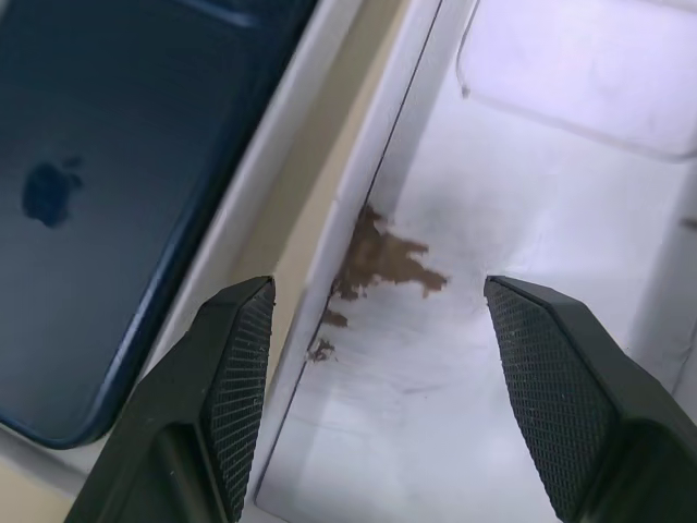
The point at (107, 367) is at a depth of 9.9 cm.
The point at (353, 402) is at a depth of 12.5 cm.
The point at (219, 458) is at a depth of 6.2 cm.
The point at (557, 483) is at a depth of 7.1 cm.
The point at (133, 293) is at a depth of 10.1 cm.
